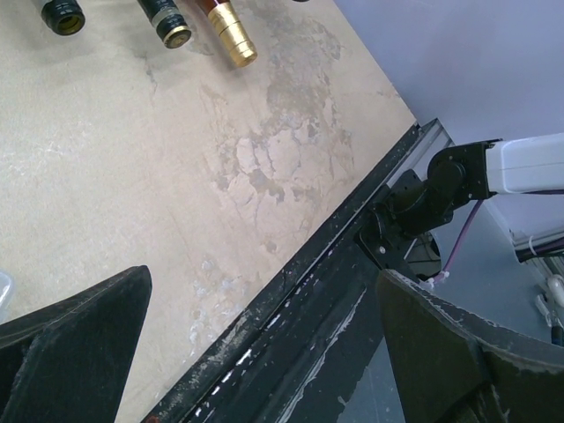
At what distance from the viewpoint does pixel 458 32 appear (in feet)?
2.080

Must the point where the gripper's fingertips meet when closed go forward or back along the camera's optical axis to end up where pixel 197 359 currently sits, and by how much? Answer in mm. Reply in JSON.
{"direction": "forward", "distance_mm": 158}

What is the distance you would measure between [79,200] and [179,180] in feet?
0.291

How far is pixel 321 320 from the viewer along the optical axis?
39.0 cm

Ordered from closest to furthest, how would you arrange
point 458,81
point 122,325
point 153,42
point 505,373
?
point 505,373, point 122,325, point 153,42, point 458,81

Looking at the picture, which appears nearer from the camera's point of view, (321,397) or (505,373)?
(505,373)

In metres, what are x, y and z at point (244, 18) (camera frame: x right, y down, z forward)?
(-0.050, -0.255, 0.501)

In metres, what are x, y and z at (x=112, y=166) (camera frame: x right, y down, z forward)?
(-0.144, -0.038, 0.321)

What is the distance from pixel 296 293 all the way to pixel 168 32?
0.910ft

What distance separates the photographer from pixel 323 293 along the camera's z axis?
0.405m

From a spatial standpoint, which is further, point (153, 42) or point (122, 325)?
point (153, 42)

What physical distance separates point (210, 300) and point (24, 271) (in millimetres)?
140

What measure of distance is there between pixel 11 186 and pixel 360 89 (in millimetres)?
504

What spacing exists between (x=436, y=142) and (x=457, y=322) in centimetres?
67.9

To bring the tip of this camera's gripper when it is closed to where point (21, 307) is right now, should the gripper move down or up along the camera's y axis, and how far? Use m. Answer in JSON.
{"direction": "down", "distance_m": 0.039}

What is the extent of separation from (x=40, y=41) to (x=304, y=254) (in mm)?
314

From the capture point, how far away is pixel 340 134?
1.760 feet

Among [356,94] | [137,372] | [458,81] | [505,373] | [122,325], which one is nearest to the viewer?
[505,373]

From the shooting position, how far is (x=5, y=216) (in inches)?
10.32

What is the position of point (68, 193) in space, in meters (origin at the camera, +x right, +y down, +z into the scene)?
(-0.165, -0.014, 0.292)

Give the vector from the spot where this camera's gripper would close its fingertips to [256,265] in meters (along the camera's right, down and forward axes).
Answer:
(-0.017, 0.028, 0.225)

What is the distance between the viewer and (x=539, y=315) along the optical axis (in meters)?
0.681

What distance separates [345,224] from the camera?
47.2 cm

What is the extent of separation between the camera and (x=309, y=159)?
0.476 metres

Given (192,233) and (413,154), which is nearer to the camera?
(192,233)

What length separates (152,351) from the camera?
0.947 ft

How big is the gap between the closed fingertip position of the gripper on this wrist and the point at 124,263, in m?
0.191
